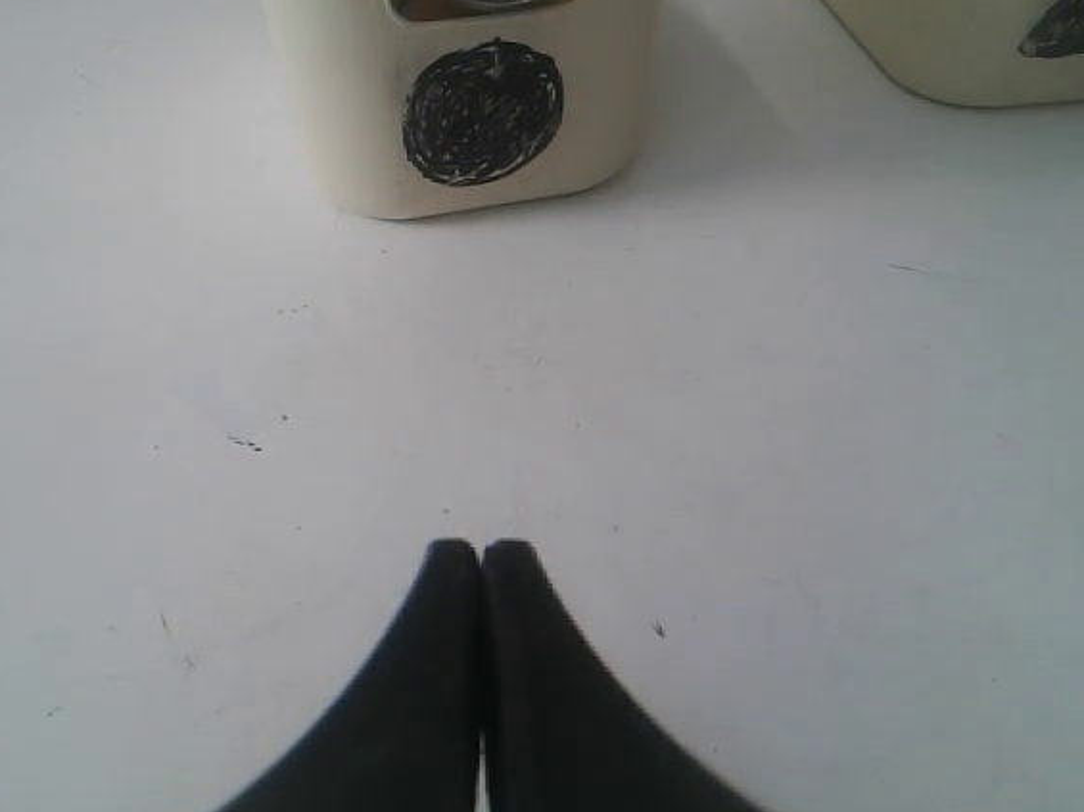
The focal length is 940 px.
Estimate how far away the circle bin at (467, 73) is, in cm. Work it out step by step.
Physical size ≈ 14.8 cm
Edge pixels: (290, 78), (647, 78)
Apparent size = 647 - 290 = 357 px
Distance = focal length × physical size / apparent size = 940 × 14.8 / 357 = 39.0 cm
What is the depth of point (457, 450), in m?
0.315
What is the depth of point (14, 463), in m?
0.317
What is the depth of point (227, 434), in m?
0.324
